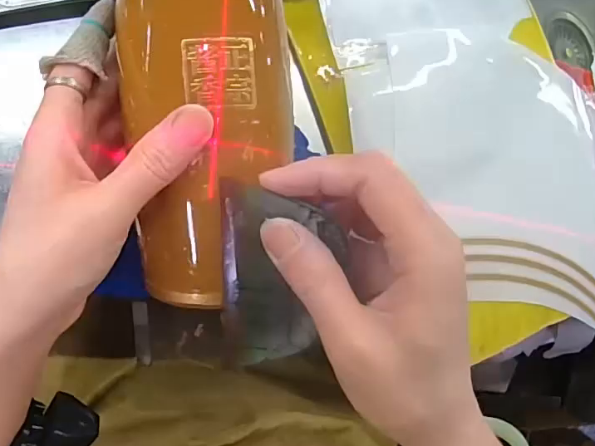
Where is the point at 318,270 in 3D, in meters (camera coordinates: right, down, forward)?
(0.009, 0.019, 0.207)

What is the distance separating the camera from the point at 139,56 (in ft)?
0.724

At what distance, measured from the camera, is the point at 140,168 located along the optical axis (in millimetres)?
195

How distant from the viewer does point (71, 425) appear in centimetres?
26.0

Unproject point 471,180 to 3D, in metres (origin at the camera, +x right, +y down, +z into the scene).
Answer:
(0.134, -0.035, 0.372)

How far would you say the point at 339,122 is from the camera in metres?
0.353

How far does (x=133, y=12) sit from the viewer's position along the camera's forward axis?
21.6 centimetres

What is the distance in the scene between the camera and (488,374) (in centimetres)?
119.5

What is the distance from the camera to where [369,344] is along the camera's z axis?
194 mm

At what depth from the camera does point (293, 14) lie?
13.61 inches

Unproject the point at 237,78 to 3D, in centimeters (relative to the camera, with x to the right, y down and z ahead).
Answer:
(-2.3, -6.2, 21.4)

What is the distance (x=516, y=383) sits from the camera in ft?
4.066
